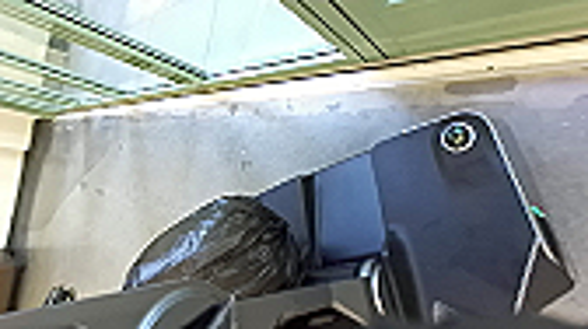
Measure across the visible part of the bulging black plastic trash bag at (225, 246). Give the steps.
Physical size ≈ 27.2 cm
Edges: (148, 246), (295, 246)
Size in the image = 295 − 148 = 147 px
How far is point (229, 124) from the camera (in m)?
1.436
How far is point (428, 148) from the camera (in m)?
0.606
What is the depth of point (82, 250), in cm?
233.8
